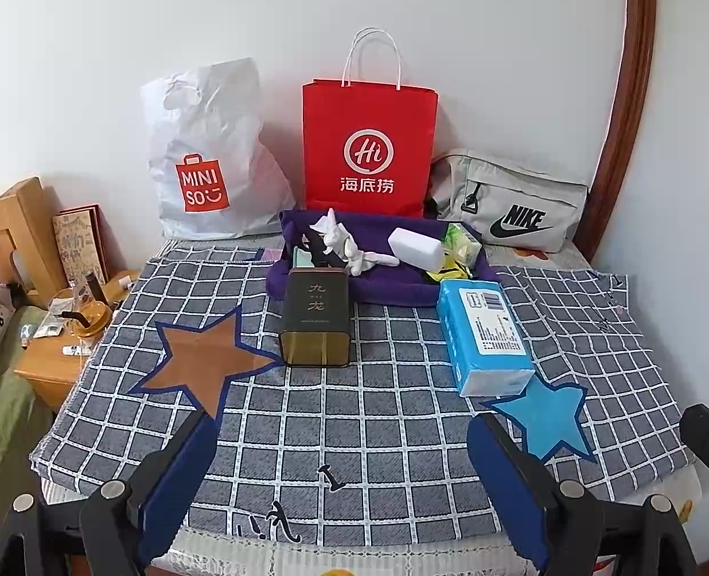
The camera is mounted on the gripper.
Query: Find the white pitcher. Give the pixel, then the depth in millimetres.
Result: Not found.
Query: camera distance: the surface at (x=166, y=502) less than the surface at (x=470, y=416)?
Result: Yep.
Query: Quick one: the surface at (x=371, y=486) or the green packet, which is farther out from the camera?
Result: The green packet.
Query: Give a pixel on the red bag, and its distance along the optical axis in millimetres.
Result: (x=370, y=146), 582mm
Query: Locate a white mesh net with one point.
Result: Not in this picture.
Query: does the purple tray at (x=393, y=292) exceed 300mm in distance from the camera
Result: Yep.
